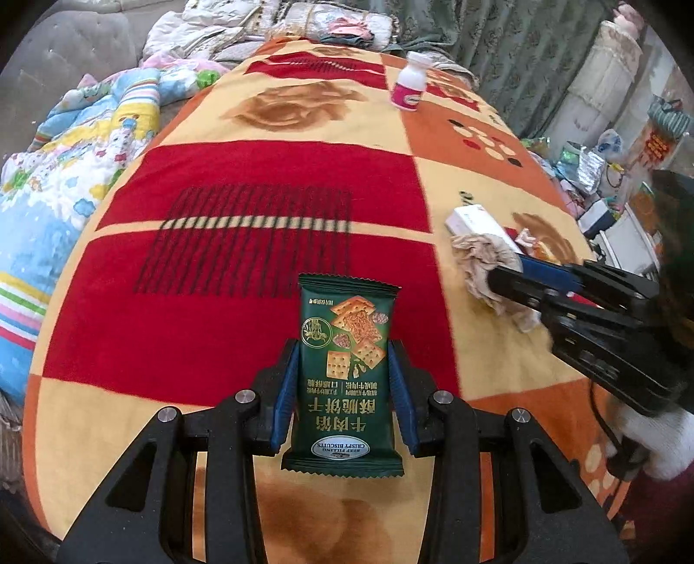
what's the real distance pixel (513, 234) to pixel (315, 286)
A rough figure will do. 10 inches.
Measure how far pixel (338, 56) and pixel (132, 381) are from each other. A rough figure will do. 32 inches.
Determine the additional camera distance of pixel (371, 170) over pixel (315, 286). A rough figure will do. 5 inches.
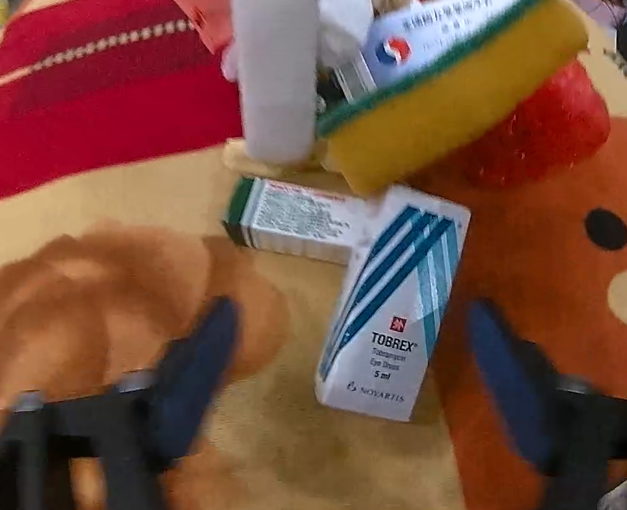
what's the real distance pixel (589, 449) to pixel (42, 216)
A rough figure will do. 9 inches.
Measure how far pixel (517, 389) and pixel (572, 46) are from each other. A rough figure will do. 4 inches.
